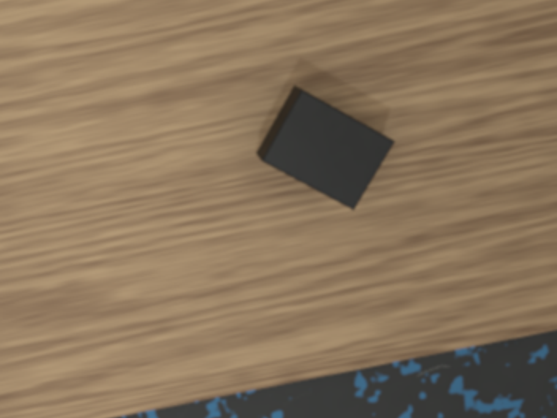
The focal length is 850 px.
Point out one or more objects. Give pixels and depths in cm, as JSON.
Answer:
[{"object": "block", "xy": [323, 148], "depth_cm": 25.5}]

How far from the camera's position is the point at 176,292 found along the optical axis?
274 mm

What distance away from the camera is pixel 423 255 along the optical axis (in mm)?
283

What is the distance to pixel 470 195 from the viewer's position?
0.280 metres

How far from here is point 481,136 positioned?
27.6 cm

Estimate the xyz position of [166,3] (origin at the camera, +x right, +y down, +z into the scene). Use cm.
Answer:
(-3.3, -6.1, 25.3)

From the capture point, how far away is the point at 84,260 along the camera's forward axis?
10.53 inches

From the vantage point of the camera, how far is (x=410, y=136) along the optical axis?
0.273 m

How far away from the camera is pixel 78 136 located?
258 millimetres

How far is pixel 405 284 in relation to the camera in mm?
285
